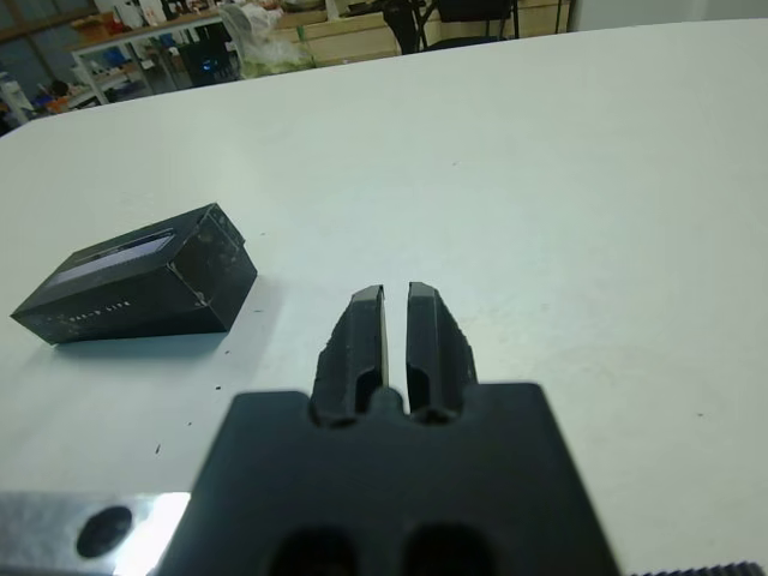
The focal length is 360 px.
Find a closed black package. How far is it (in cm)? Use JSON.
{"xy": [132, 282], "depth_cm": 16.1}
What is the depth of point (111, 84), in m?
3.426
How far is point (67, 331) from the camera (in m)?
0.190
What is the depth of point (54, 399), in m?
0.170
